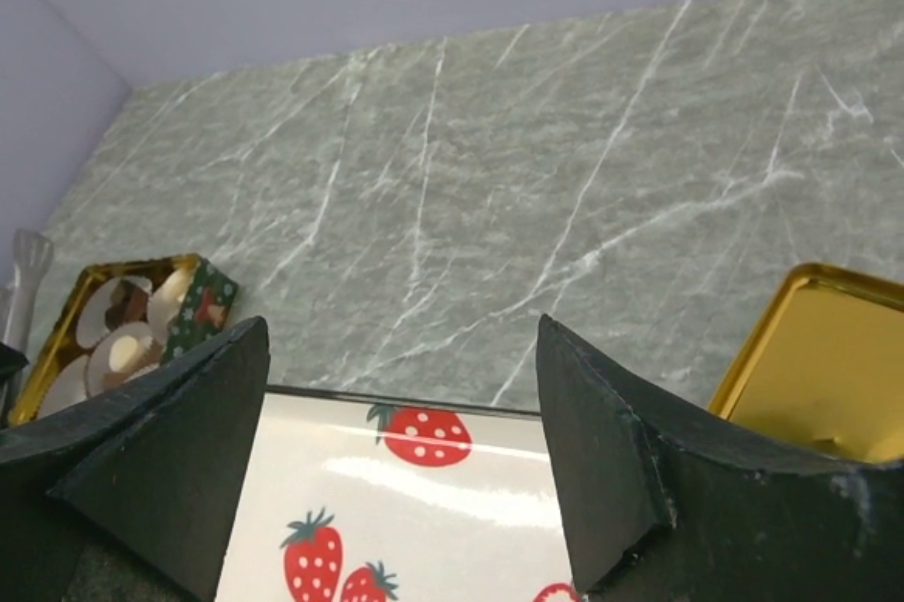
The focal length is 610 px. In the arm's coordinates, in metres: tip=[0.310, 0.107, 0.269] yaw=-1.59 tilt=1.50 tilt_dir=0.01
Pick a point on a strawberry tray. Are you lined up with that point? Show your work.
Strawberry tray: at (393, 516)
Where the gripper would land if it went straight down: (610, 533)
Error right in the image ≈ -0.135 m
Error up in the image ≈ 0.021 m
Image right, in the arm's axes = (cos(yaw), sin(yaw)) = (cos(-1.59), sin(-1.59)) = (-0.019, -1.000)
Image up, in the arm's axes = (-sin(yaw), cos(yaw)) = (1.000, -0.019)
Move = error right * image right + error up * image up = -0.135 * (-0.019, -1.000) + 0.021 * (1.000, -0.019) = (0.024, 0.135) m
Target = tip + move = (0.310, 0.107) + (0.024, 0.135) = (0.334, 0.242) m
Length of the move = sqrt(0.024^2 + 0.135^2) = 0.137 m
Lined up (within 0.02 m)? 0.137 >= 0.02, so no
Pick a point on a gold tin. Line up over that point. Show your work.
Gold tin: at (816, 378)
Where the gripper would land if it went straight down: (610, 533)
Error right in the image ≈ 0.127 m
Error up in the image ≈ 0.070 m
Image right, in the arm's axes = (cos(yaw), sin(yaw)) = (cos(-1.59), sin(-1.59)) = (-0.019, -1.000)
Image up, in the arm's axes = (-sin(yaw), cos(yaw)) = (1.000, -0.019)
Move = error right * image right + error up * image up = 0.127 * (-0.019, -1.000) + 0.070 * (1.000, -0.019) = (0.068, -0.128) m
Target = tip + move = (0.310, 0.107) + (0.068, -0.128) = (0.378, -0.021) m
Length of the move = sqrt(0.068^2 + (-0.128)^2) = 0.145 m
Lined up to begin with (within 0.02 m)? 0.145 >= 0.02, so no
